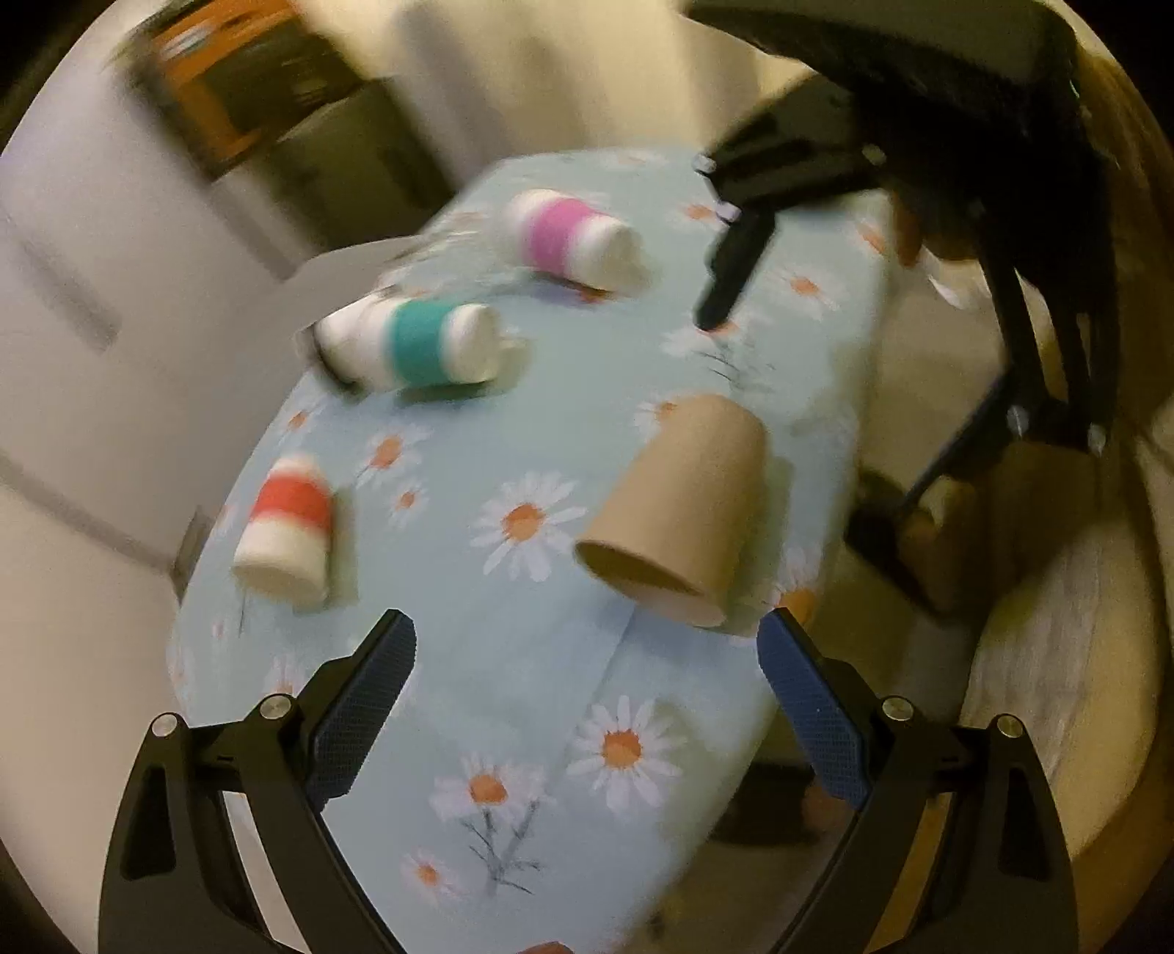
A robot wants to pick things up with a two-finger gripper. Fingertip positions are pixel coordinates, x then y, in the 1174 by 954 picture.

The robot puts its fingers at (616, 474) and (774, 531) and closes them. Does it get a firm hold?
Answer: Yes

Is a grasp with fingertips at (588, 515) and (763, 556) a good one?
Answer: Yes

